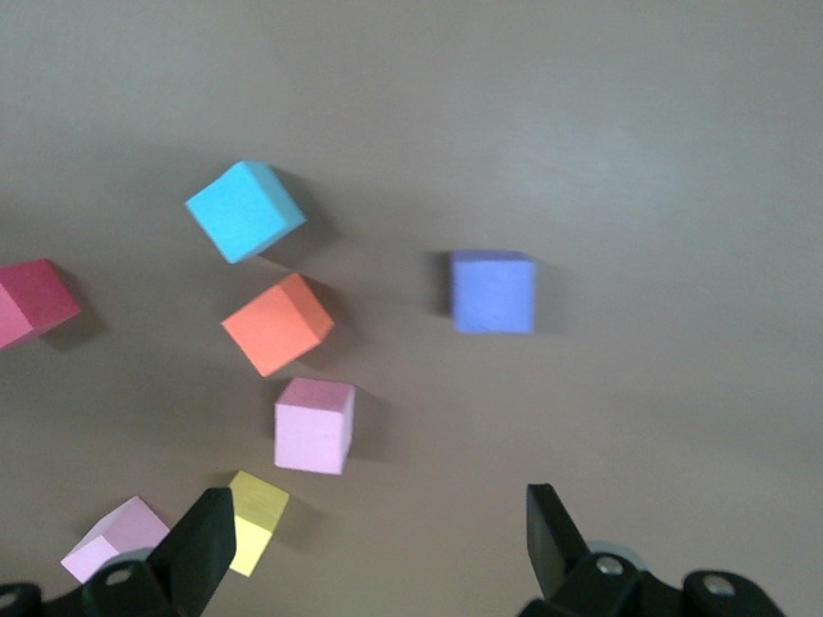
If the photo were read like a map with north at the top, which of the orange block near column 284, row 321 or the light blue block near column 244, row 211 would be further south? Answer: the orange block
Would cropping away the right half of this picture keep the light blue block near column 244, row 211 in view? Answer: yes
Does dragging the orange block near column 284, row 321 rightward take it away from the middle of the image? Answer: no
